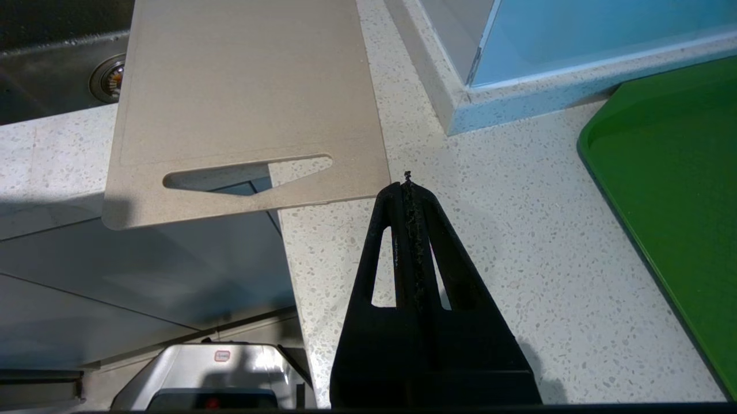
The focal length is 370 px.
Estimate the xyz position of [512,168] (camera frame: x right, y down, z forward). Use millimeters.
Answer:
(131, -38, 343)

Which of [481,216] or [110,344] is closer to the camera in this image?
[481,216]

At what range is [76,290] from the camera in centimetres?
54.3

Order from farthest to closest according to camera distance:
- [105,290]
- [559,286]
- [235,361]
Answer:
[235,361], [105,290], [559,286]

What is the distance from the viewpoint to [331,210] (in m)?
0.325

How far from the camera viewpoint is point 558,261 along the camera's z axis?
0.307 meters

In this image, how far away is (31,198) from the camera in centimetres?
32.7

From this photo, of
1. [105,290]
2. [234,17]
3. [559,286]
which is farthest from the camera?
[105,290]

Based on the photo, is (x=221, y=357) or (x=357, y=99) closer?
(x=357, y=99)

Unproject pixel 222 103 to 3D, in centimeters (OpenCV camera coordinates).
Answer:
(-14.5, -10.5, 36.6)

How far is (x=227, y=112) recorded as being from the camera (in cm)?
36.1

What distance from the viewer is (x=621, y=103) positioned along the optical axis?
1.130ft

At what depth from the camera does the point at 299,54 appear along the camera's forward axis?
39.1 centimetres

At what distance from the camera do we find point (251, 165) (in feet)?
1.125

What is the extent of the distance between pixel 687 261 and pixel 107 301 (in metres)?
0.781

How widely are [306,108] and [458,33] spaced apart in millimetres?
155

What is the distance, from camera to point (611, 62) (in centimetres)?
34.0

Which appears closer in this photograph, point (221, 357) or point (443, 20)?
point (443, 20)

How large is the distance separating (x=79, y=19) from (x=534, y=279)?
2.706ft

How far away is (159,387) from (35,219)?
2.145ft

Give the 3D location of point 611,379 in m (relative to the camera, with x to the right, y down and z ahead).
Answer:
(0.175, 0.123, 0.268)

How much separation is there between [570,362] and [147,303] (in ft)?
2.323

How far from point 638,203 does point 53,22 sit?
2.959ft
